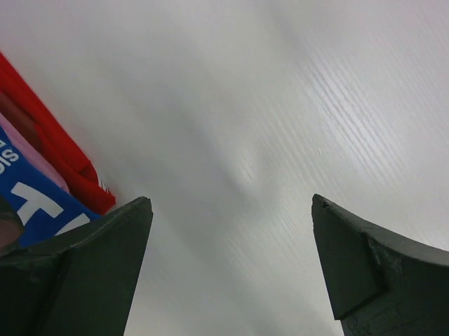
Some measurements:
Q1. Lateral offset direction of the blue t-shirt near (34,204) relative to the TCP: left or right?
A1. left

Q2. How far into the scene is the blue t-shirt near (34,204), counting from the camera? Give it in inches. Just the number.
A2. 6.0

